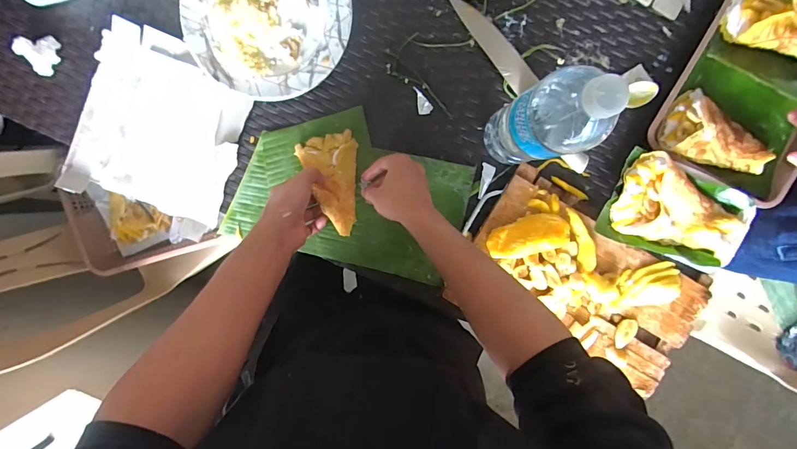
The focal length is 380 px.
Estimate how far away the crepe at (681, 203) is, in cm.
52.2
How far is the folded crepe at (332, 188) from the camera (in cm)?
51.6
